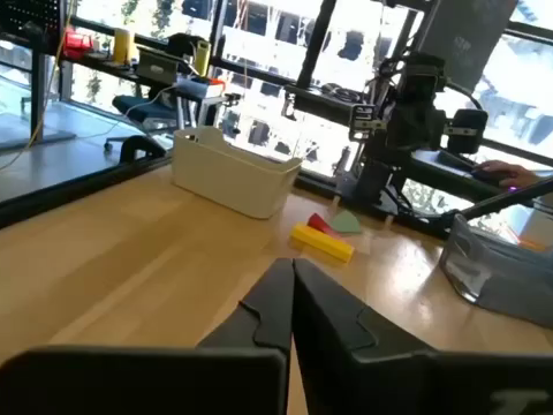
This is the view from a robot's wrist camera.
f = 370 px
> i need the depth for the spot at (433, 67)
Estimated at 65.1 cm.
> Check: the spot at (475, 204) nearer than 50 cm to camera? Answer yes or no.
No
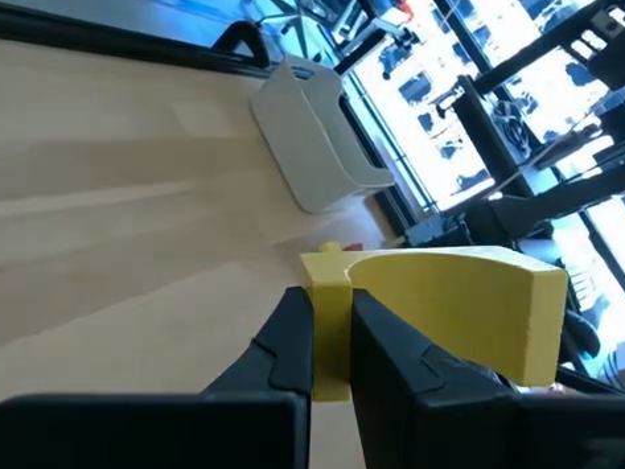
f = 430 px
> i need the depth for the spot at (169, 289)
Estimated at 35.7 cm.
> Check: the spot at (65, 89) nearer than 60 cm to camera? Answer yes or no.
Yes
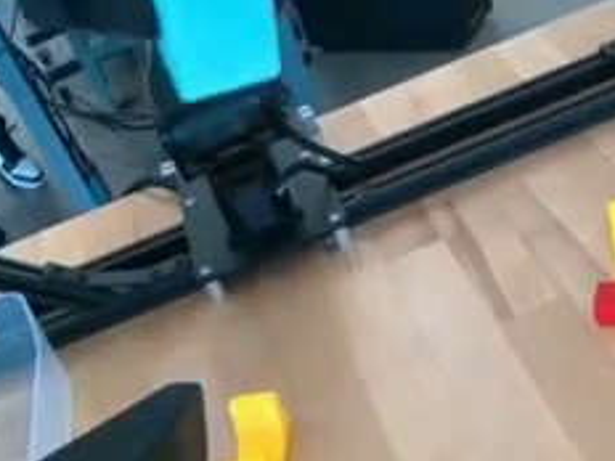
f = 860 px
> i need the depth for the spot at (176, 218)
Estimated at 76.3 cm.
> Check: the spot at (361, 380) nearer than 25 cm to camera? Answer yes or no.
No
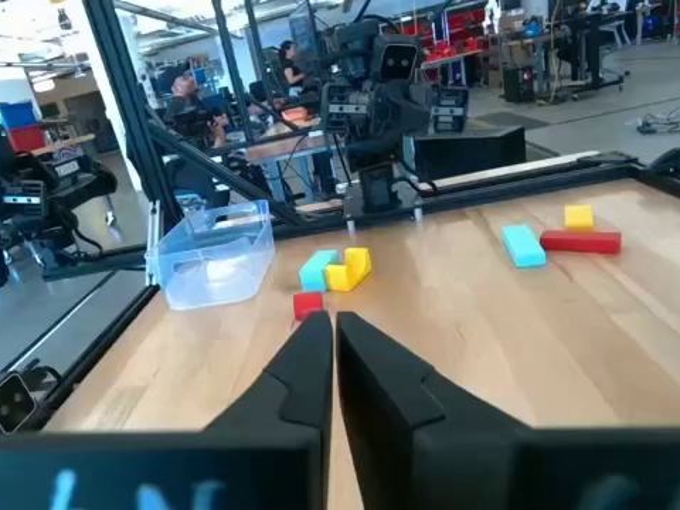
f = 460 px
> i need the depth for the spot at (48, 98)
Estimated at 440.7 cm.
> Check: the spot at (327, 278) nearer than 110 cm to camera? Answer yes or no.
Yes
